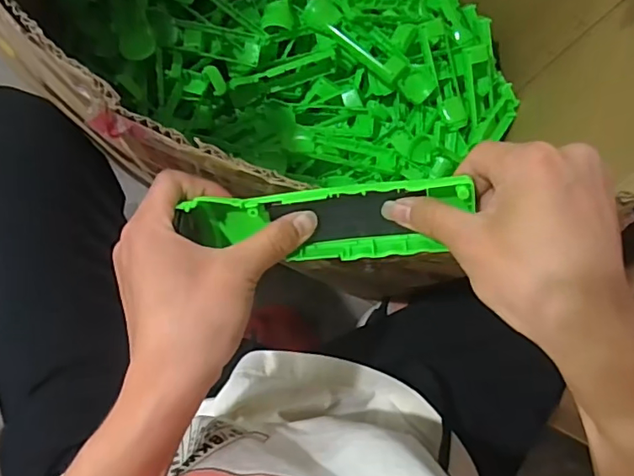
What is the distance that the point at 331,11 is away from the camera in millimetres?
784

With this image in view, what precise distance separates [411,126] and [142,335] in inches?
25.06

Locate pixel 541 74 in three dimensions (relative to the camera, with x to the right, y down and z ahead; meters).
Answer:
(0.344, -0.250, 0.820)

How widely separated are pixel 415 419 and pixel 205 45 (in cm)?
57.8

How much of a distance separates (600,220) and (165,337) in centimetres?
21.2

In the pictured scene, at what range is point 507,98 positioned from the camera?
84.5 centimetres

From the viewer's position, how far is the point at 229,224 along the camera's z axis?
13.07 inches

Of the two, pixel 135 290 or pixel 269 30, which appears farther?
pixel 269 30

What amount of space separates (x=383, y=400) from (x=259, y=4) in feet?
2.011

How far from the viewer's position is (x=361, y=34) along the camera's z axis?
2.642 feet

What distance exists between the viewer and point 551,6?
2.516 feet

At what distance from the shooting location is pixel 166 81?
0.755 m

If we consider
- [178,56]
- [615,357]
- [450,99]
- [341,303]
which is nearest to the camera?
[615,357]

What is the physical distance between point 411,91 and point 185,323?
2.019 feet

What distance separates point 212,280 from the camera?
28.0 centimetres

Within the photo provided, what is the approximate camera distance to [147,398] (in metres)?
0.264

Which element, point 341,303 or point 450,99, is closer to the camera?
point 450,99

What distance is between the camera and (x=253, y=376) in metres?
0.430

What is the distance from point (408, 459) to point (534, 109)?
644mm

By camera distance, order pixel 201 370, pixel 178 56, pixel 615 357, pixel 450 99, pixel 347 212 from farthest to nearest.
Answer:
pixel 450 99
pixel 178 56
pixel 347 212
pixel 201 370
pixel 615 357

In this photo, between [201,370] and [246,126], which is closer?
[201,370]

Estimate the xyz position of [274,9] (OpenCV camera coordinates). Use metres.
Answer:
(-0.059, -0.322, 0.779)

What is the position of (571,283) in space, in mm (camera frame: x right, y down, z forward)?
(110, 20, 230)
